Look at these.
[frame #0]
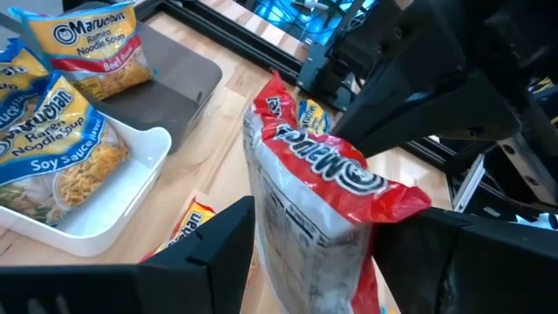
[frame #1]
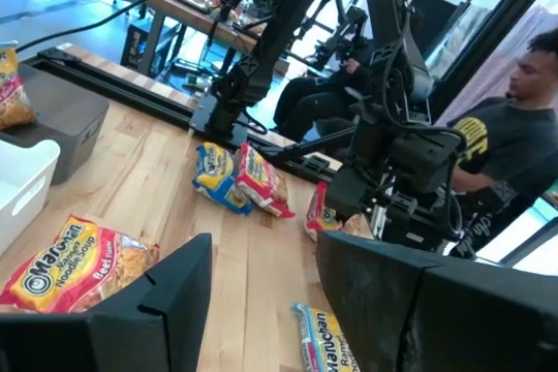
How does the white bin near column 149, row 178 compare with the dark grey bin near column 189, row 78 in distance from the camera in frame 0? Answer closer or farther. closer
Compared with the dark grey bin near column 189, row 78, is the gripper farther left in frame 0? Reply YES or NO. NO
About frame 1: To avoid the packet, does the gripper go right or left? right
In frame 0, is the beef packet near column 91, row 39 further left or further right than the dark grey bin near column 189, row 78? left
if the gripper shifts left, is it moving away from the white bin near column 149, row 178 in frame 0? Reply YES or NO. NO
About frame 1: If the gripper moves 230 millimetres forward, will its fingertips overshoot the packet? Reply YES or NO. NO
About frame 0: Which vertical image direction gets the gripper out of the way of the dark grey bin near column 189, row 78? down
